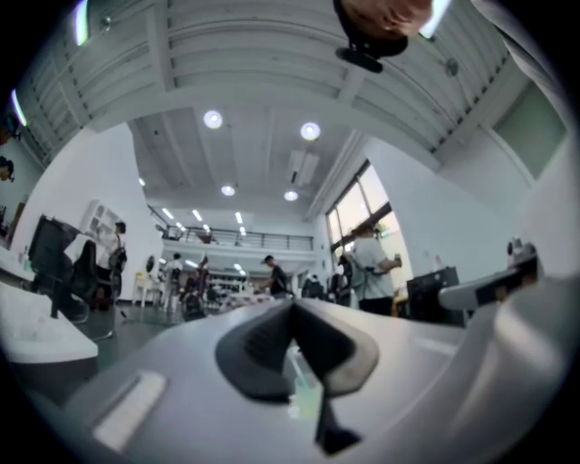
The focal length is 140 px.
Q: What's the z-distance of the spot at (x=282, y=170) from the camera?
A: 5.61 m
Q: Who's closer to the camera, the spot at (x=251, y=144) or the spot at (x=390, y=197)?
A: The spot at (x=390, y=197)
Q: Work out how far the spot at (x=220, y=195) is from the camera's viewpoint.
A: 6.16 m
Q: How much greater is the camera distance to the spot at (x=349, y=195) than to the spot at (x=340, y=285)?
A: 0.75 m
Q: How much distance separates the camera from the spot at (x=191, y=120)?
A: 3.27 m
